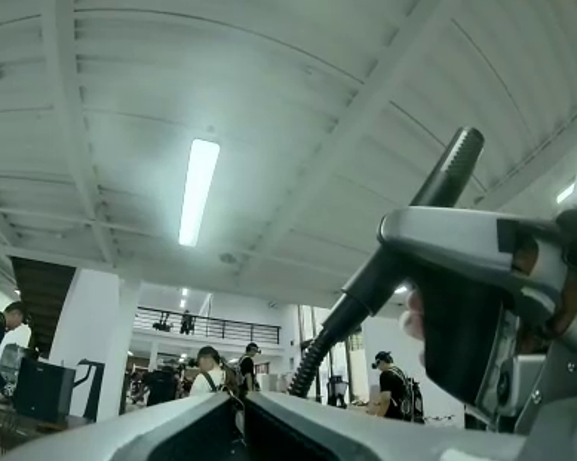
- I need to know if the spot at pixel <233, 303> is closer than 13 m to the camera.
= Yep.
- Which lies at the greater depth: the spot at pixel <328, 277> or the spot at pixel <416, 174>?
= spot at pixel <328, 277>
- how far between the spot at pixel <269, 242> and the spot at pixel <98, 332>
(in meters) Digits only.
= 3.11
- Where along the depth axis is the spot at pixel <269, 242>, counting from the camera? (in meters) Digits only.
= 2.45
